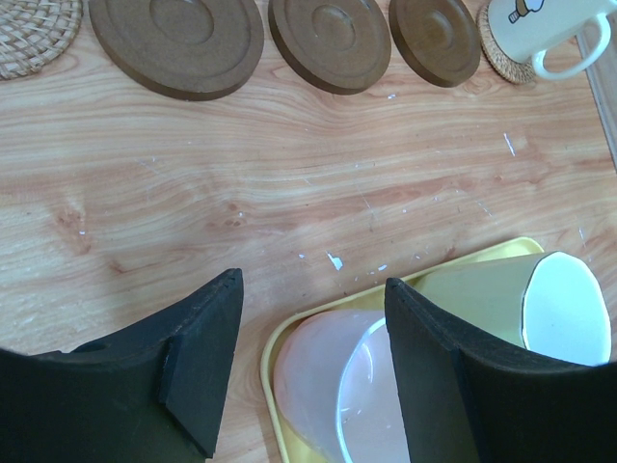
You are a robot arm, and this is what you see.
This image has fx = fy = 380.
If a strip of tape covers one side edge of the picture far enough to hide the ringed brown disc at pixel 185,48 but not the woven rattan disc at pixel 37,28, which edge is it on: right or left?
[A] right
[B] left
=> [A]
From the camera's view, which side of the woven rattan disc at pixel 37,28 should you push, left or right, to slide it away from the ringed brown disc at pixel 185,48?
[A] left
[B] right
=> [B]
